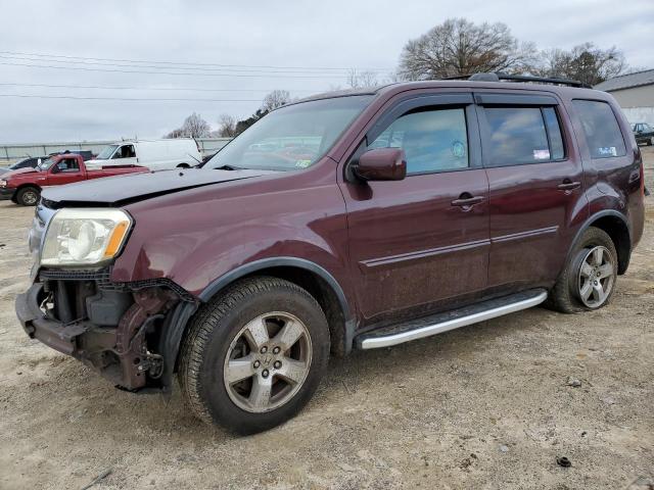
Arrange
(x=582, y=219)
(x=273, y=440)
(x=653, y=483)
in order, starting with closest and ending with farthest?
(x=653, y=483) < (x=273, y=440) < (x=582, y=219)

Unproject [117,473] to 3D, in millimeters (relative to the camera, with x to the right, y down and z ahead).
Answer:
(-1012, 1101, 2584)

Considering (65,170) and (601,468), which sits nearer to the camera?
(601,468)

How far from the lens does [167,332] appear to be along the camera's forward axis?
101 inches

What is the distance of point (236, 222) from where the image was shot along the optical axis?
2676mm

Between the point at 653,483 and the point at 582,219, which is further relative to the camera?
the point at 582,219

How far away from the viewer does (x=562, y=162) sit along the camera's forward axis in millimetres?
4137

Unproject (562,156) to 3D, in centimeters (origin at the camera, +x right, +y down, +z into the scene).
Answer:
(184, -69, 418)

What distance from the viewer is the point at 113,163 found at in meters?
20.4

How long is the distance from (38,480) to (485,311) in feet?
9.06

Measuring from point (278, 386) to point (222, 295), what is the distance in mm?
651

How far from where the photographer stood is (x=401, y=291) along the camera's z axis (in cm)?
329

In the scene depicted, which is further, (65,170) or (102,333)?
(65,170)

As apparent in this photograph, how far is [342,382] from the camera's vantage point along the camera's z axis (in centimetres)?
346

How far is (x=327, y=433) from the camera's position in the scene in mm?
2850

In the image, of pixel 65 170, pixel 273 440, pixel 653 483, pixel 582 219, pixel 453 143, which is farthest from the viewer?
pixel 65 170

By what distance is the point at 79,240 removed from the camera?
2559 mm

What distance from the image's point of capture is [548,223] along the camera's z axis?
13.1ft

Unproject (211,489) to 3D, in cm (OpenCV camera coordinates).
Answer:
(-52, 111, 242)

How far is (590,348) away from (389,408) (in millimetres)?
1716

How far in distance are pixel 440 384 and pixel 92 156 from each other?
27220 millimetres

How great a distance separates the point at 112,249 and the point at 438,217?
6.29ft

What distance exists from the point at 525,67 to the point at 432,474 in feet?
207
